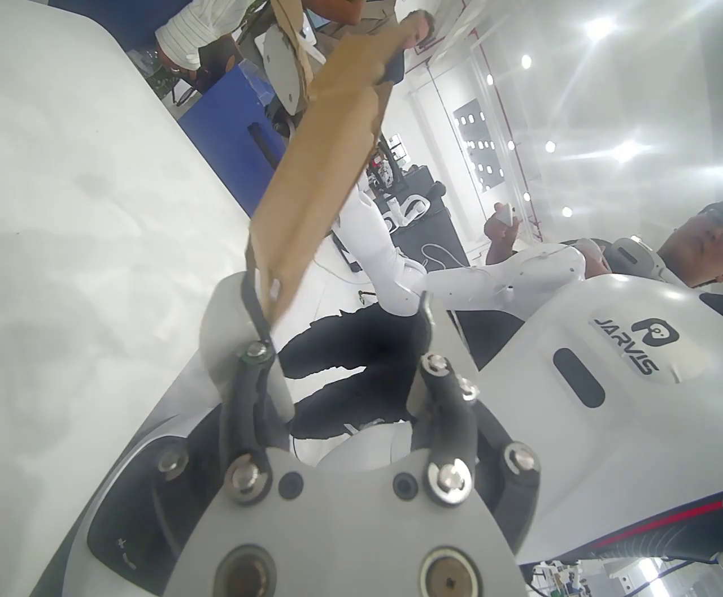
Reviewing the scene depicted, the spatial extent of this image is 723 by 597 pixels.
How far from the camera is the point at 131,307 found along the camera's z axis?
333mm

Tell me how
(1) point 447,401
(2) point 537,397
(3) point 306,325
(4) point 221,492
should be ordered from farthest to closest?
(3) point 306,325, (2) point 537,397, (1) point 447,401, (4) point 221,492

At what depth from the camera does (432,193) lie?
3.39 m

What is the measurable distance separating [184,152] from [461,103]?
7.37m

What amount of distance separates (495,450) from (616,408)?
25.9cm

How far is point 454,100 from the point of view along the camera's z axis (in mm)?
5959

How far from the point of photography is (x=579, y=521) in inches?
8.95

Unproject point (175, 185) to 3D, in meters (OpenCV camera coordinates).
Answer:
(-0.332, -0.213, 0.495)

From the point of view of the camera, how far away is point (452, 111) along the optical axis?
6013 millimetres

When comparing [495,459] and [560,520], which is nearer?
[495,459]

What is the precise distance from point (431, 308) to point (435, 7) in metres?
8.12

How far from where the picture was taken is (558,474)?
23.7 cm

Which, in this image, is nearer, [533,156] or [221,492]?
[221,492]

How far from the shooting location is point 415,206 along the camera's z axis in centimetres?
323.3

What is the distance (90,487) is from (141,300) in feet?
0.70

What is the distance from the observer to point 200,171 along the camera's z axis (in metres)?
0.58

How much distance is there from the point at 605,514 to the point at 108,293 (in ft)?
1.87

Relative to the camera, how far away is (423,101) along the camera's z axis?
6018 mm

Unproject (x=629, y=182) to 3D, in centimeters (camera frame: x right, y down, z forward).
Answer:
(456.2, -189.6, 406.4)

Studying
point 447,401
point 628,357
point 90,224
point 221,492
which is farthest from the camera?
point 90,224

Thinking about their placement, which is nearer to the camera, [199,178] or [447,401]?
[447,401]

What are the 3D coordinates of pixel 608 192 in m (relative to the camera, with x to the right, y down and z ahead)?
(4.560, -1.873, 4.489)

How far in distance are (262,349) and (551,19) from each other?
697.9cm
